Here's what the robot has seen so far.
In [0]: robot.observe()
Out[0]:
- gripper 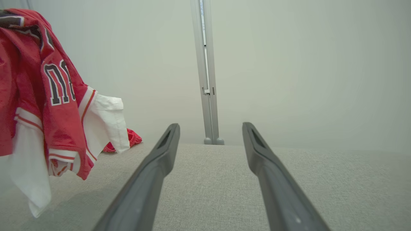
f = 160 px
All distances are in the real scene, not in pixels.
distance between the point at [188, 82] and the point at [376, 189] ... 68.9 centimeters.
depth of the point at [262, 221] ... 24.3 centimeters.
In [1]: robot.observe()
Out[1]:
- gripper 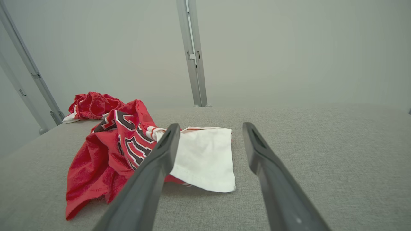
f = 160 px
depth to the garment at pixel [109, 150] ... 22.9 centimeters.
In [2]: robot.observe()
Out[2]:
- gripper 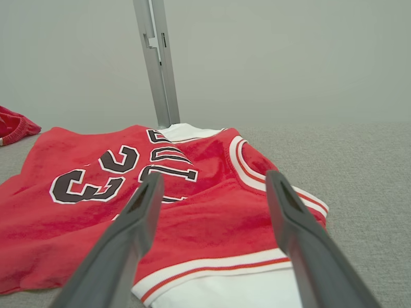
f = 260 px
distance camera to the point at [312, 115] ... 73.5 centimeters.
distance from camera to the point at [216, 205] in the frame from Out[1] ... 20.8 centimeters.
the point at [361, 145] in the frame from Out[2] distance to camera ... 36.2 centimeters.
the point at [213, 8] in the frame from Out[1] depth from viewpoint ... 61.3 centimeters.
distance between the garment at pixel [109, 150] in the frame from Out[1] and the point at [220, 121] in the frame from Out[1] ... 24.1 centimeters.
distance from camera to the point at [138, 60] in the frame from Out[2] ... 71.8 centimeters.
